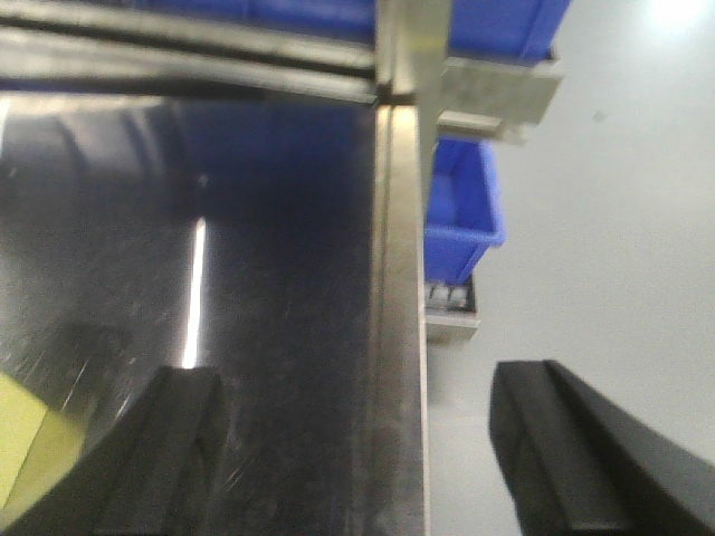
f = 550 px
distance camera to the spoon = no spoon in this image
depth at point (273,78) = 21.6 inches
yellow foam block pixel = (20,448)
